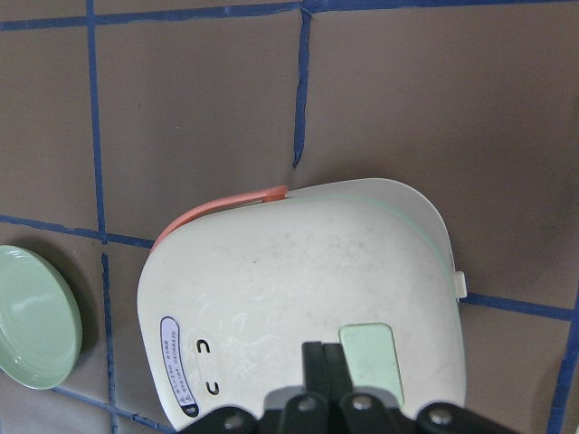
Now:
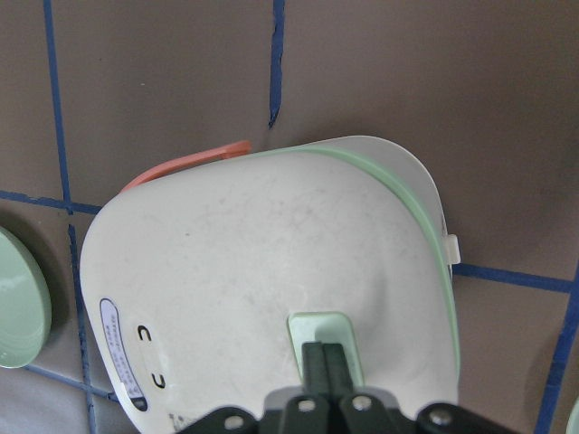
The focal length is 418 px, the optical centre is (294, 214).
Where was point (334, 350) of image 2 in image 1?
on the gripper
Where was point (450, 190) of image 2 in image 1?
[459, 226]
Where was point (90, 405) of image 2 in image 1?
[115, 426]
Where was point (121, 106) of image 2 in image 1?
[157, 146]
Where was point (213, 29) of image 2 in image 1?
[243, 81]
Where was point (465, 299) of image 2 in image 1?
[474, 326]
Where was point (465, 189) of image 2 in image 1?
[472, 225]
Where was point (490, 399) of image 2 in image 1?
[499, 420]
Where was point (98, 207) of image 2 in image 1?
[132, 237]
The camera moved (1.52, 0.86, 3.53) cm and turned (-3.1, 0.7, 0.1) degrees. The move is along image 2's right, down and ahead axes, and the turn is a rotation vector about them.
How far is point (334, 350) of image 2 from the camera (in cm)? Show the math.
Match in image 1: it moves with the camera, so can't triangulate
Depth: about 15.0 cm
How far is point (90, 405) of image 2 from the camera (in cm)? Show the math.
Match in image 1: (115, 426)
Lens distortion: small
Corrected for the turn = (115, 426) rotated by (3.1, -0.7, -0.1) degrees = (114, 400)
Parallax in x = 114 - 90 = 24 px
Pixels from centre = 114 - 294 = -180 px
Depth = (focal length * move right - pixels from centre * move ahead) / parallax = (418 * 1.52 - (-180) * 3.53) / 24 = (635.36 - (-635.4)) / 24 = 1270.76 / 24 = 52.9 cm
